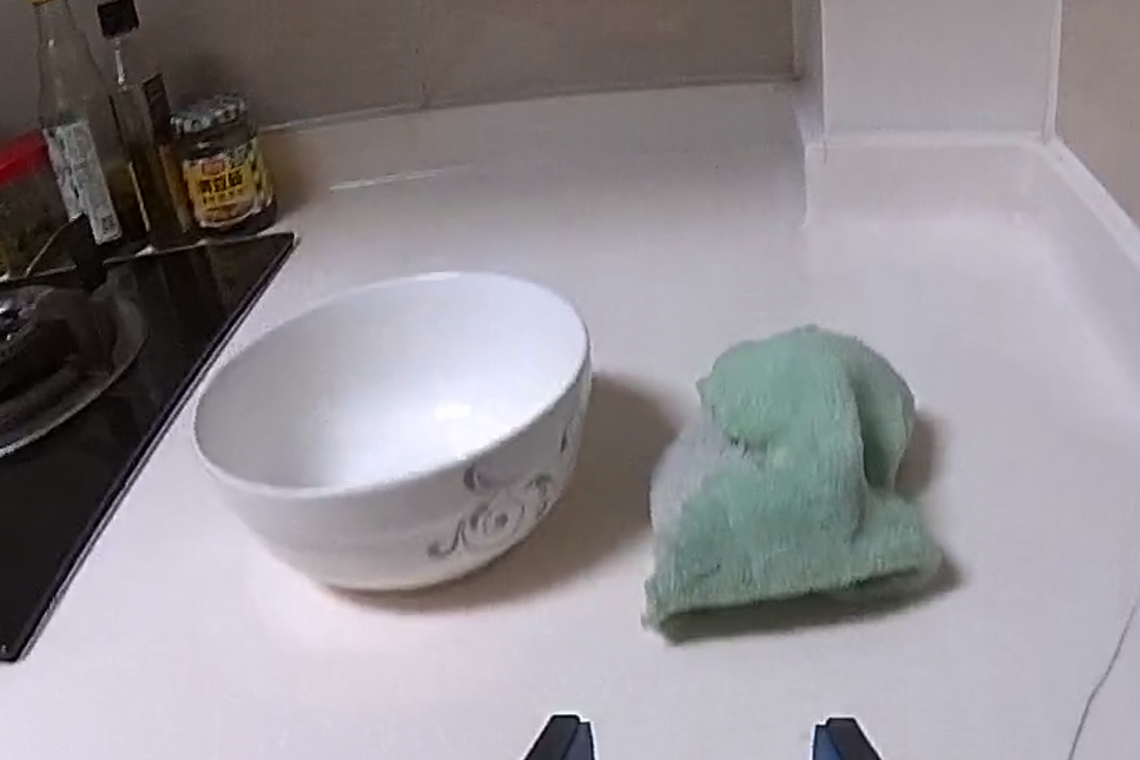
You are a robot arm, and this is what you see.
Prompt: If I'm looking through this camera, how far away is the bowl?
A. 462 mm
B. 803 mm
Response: A

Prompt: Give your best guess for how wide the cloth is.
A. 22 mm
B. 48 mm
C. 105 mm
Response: C

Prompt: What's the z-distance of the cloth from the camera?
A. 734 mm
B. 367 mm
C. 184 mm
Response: B

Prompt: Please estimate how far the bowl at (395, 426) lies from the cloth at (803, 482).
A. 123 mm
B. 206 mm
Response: B

